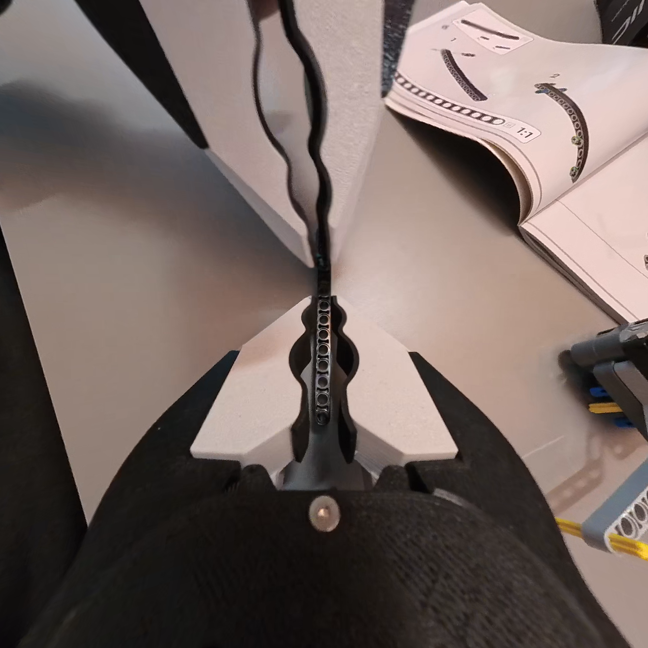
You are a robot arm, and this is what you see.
Q: Could you work out the distance between the beam at [323, 357] and point [6, 521]?
1: 796 mm
2: 77 mm
3: 167 mm
4: 365 mm
A: 3: 167 mm
Q: Could you work out the distance between point [332, 152] and point [224, 232]?
1: 54 mm
2: 29 mm
3: 99 mm
A: 3: 99 mm
Q: Could you work out the distance between point [597, 70] and point [597, 288]?
1: 39 mm
2: 72 mm
3: 136 mm
A: 3: 136 mm
Q: Could you work out the distance between point [264, 559] and point [27, 209]?
1: 994 mm
2: 248 mm
3: 496 mm
4: 124 mm
A: 2: 248 mm
Q: Depth of the beam at [323, 357] from the viewer?
1: 230 mm
2: 139 mm
A: 2: 139 mm
Q: Does the gap between the lens and point [264, 559] exceed 70 mm?
1: No
2: Yes
A: 1: No
